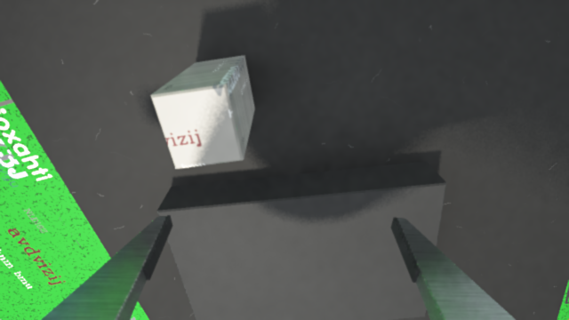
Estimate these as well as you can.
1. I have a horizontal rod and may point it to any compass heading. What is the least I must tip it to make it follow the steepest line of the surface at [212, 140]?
~0°.
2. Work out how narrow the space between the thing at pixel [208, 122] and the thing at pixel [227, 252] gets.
~4.1 centimeters.
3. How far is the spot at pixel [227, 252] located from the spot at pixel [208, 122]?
~9.8 centimeters.
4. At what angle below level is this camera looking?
~63°.
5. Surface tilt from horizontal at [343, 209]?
~0°.
